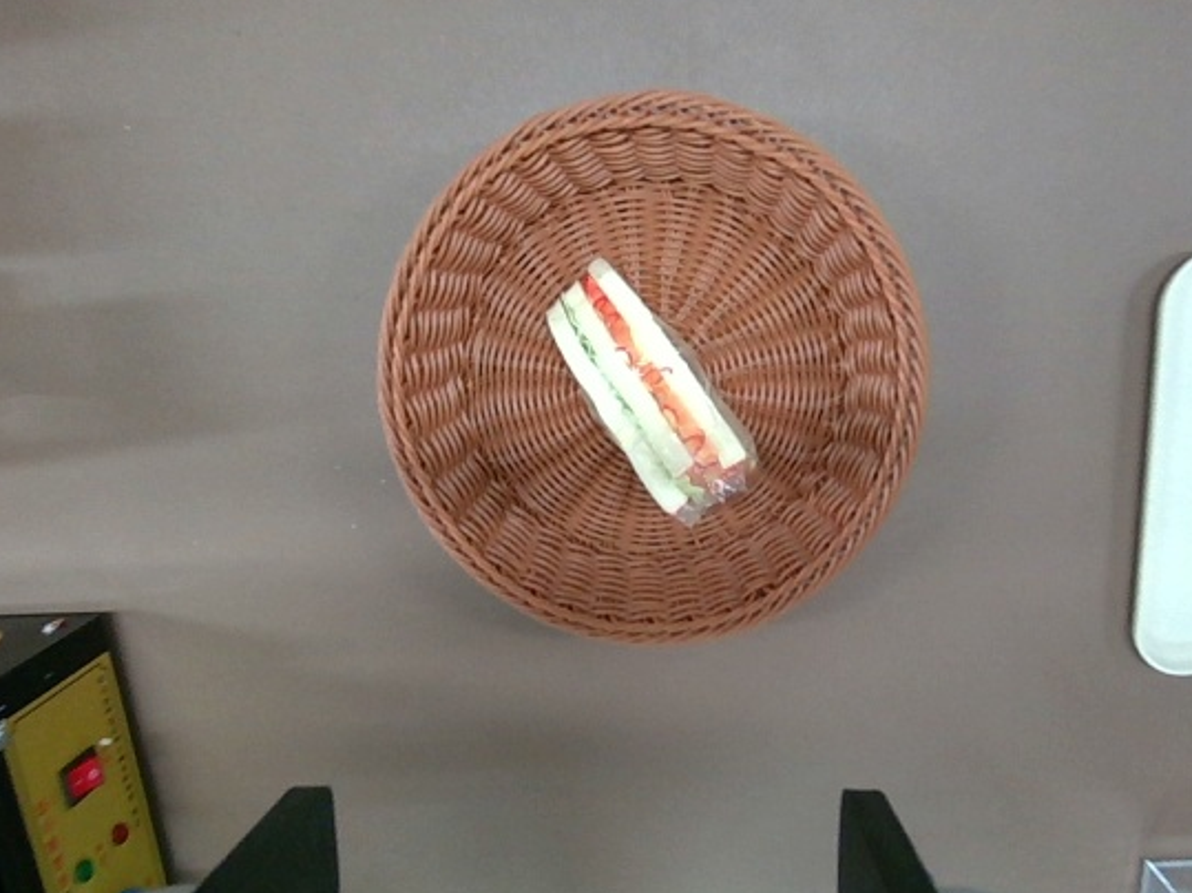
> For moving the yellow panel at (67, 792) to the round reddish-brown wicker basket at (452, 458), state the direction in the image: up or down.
up
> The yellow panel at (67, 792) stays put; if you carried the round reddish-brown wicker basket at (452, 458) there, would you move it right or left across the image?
left
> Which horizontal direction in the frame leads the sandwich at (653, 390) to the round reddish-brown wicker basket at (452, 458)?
left
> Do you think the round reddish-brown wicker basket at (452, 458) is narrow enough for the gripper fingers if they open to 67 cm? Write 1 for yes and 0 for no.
1
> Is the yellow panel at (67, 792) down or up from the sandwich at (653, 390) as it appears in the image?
down
